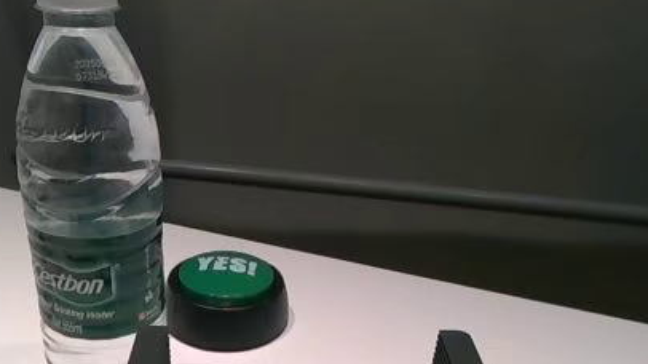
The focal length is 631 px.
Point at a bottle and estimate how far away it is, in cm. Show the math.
Pixel: (85, 184)
Edge pixels: (18, 177), (160, 165)
Size in pixels = √((160 − 18)² + (177 − 165)²) = 143 px
True size ≈ 6.2 cm
Distance = focal length × true size ÷ size in pixels = 631 × 6.2 ÷ 143 = 27.4 cm
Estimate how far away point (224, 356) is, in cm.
40.8
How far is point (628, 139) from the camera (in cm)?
90.0
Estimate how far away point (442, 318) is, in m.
0.46
